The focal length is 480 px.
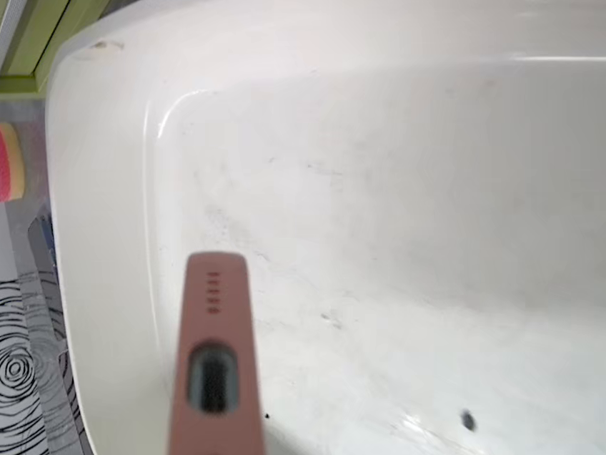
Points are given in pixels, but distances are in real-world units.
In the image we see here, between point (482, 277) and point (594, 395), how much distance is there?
0.048 meters

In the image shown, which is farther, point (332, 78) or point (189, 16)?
point (332, 78)

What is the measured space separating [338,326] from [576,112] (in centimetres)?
13.2

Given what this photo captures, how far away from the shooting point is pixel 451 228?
0.200 m

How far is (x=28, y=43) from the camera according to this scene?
0.397m

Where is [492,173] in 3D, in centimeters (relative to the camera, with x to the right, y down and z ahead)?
(6.5, -1.8, 18.7)

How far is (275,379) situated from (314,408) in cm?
3.1

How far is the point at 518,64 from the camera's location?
0.173 meters

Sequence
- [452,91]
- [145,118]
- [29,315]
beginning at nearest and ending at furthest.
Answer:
[452,91]
[145,118]
[29,315]

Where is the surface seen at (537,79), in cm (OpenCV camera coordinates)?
(7.3, -4.4, 17.1)

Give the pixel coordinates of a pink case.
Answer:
(215,395)

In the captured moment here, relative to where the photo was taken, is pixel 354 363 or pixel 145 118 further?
pixel 145 118

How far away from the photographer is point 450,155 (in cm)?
19.5

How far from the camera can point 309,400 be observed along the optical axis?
0.272 meters

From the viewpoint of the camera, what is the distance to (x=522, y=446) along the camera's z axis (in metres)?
0.197

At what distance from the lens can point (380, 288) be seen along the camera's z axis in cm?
22.7

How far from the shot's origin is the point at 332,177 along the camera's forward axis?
0.235m

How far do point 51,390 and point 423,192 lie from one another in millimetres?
676
